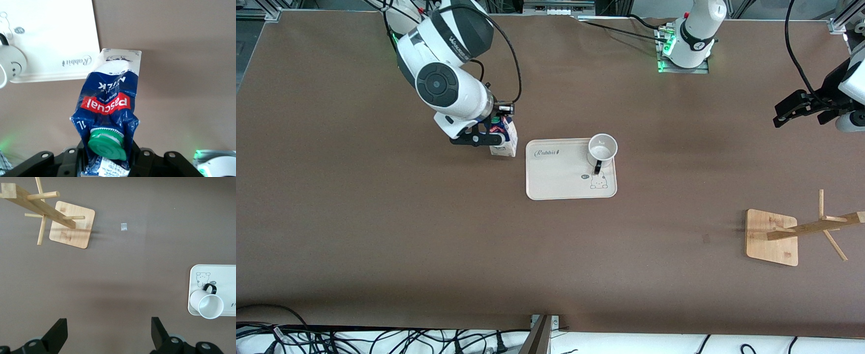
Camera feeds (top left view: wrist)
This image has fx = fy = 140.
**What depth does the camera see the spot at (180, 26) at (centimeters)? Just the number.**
32.8

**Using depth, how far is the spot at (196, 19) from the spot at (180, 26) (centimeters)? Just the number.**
3.4

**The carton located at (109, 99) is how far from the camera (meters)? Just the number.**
0.147

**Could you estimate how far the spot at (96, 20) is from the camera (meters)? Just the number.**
0.336

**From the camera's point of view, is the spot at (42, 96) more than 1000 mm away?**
No.

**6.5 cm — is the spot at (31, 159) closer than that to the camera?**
No.

